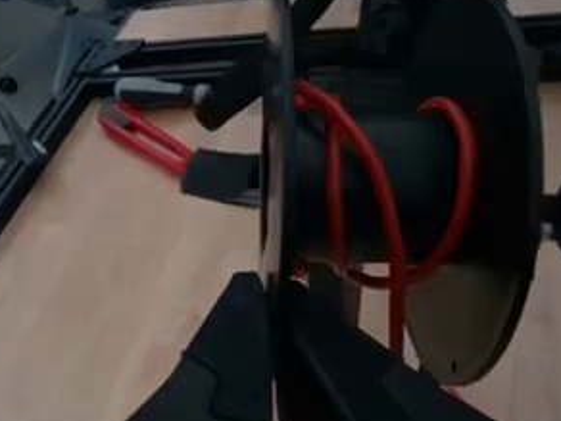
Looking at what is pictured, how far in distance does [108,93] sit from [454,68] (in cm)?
56.2

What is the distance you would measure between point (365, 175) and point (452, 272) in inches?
1.05

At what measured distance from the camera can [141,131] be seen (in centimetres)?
57.3

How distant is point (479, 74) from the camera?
11.8cm

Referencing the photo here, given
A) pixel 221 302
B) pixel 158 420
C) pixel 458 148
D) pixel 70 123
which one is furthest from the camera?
pixel 70 123

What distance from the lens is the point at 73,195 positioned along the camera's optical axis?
0.539 metres

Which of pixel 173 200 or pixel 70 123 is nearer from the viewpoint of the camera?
pixel 173 200

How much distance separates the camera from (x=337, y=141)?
4.51 inches

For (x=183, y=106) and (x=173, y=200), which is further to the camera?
(x=183, y=106)

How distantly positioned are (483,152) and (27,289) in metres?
0.430

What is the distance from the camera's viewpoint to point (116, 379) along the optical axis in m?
0.399

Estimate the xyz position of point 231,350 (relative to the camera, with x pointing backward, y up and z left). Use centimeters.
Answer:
(-7.6, -1.7, 0.6)

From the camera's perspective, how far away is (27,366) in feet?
1.371

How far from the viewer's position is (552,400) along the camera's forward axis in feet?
1.126

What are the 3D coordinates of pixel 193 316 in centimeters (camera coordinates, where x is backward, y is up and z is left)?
(-42.3, -7.2, 6.1)

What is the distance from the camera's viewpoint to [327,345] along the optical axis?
8.0 centimetres

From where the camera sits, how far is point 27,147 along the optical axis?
56.0 centimetres

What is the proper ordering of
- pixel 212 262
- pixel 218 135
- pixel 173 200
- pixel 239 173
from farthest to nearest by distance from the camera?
pixel 218 135 > pixel 173 200 > pixel 212 262 > pixel 239 173

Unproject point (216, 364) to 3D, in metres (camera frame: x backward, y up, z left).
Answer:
(-0.072, -0.018, 0.008)

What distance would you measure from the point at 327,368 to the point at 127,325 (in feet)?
1.231

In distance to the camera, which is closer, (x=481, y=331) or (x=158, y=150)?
(x=481, y=331)

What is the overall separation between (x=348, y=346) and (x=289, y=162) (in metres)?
0.029

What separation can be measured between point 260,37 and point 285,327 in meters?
0.580
